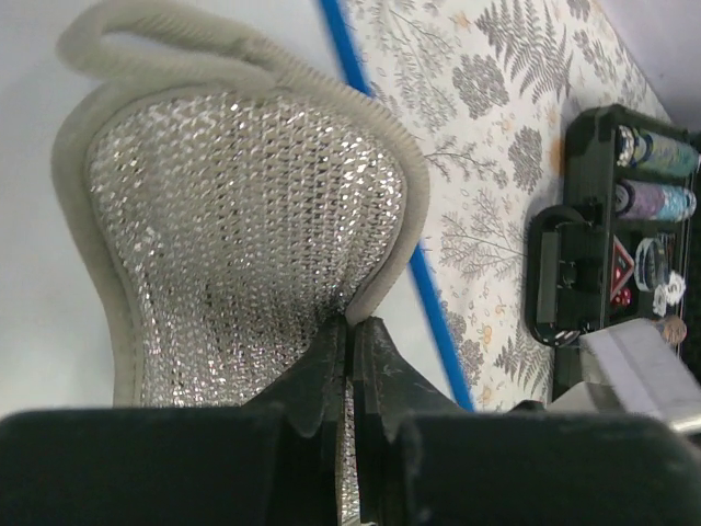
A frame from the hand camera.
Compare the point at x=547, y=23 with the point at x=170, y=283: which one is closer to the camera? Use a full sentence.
Measured from the camera, the closer of the point at x=547, y=23 and the point at x=170, y=283 is the point at x=170, y=283.

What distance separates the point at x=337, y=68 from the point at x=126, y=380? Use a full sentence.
A straight line from the point at x=337, y=68 to the point at x=126, y=380 would be 23.9cm long.

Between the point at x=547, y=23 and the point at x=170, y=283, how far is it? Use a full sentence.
distance from the point at x=170, y=283 to the point at x=547, y=23 is roughly 45.8cm

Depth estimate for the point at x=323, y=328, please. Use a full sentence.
The distance from the camera to the point at x=323, y=328 is 12.7cm.

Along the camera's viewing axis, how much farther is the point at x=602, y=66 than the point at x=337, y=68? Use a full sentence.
In this image, the point at x=602, y=66 is behind the point at x=337, y=68 by roughly 20.8cm.

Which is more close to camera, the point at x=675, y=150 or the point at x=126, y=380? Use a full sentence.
Weighing the point at x=675, y=150 against the point at x=126, y=380 for camera distance, the nearer is the point at x=126, y=380.

